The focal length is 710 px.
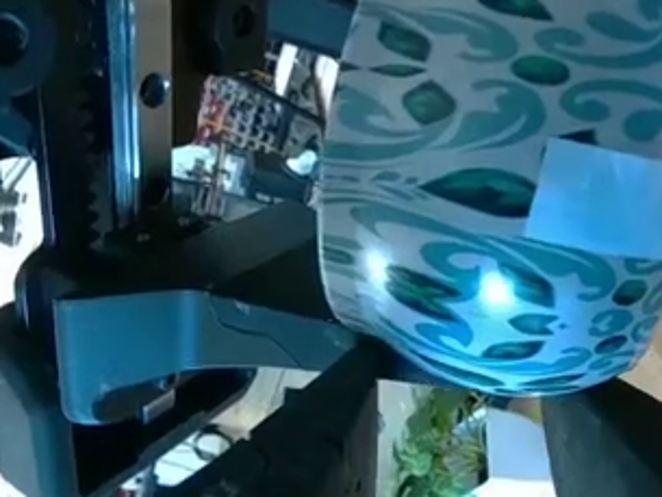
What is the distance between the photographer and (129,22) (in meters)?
0.134

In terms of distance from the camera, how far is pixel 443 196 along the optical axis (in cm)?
7.7

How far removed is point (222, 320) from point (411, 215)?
5.5cm

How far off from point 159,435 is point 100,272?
4.9 cm

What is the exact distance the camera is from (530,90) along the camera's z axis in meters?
0.074

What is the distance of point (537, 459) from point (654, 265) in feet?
1.810

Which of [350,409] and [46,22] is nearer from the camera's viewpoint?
[350,409]

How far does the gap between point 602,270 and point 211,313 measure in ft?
0.236

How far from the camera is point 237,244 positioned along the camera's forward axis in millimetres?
145

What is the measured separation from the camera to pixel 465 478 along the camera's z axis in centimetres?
55.8

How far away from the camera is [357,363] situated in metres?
0.095

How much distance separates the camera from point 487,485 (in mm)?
556

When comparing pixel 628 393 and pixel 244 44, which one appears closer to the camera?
pixel 628 393

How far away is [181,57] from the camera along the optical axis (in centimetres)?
15.1

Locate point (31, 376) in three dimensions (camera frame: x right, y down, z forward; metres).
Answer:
(-0.057, 0.025, 0.141)

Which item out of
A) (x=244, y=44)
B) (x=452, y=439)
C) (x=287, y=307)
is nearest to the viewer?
(x=287, y=307)

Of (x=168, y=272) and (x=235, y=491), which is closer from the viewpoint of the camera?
(x=235, y=491)

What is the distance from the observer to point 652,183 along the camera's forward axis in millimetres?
72

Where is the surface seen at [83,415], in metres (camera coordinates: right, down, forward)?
(-0.046, 0.032, 0.138)

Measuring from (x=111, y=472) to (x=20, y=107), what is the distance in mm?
79

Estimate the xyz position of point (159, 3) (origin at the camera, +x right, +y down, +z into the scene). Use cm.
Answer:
(-3.2, -4.6, 13.9)

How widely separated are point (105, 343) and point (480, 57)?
0.286 feet

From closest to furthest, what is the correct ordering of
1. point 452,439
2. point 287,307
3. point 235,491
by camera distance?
1. point 235,491
2. point 287,307
3. point 452,439
